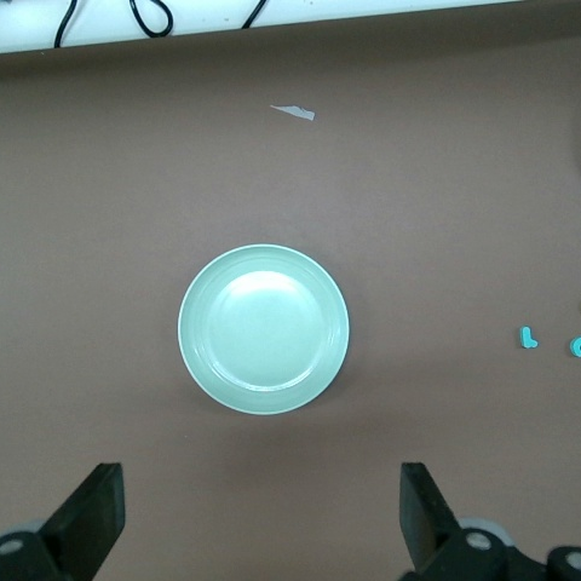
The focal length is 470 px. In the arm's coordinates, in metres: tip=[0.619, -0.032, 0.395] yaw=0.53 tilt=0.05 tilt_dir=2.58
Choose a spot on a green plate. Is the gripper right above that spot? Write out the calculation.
Green plate: pixel (263, 317)
Spot straight below the gripper: (293, 334)
Error right in the image ≈ -0.037 m
Error up in the image ≈ 0.020 m
Image right, in the arm's axes = (cos(yaw), sin(yaw)) = (cos(0.53), sin(0.53)) = (0.863, 0.506)
Image up, in the arm's axes = (-sin(yaw), cos(yaw)) = (-0.506, 0.863)
Move = error right × image right + error up × image up = -0.037 × (0.863, 0.506) + 0.020 × (-0.506, 0.863) = (-0.042, -0.001) m
New position = tip + move = (0.619, -0.032) + (-0.042, -0.001) = (0.577, -0.033) m
Distance to move = √((-0.042)² + (-0.001)²) = 0.042 m
Lined up (within 0.02 m)? 0.042 ≥ 0.02, so no
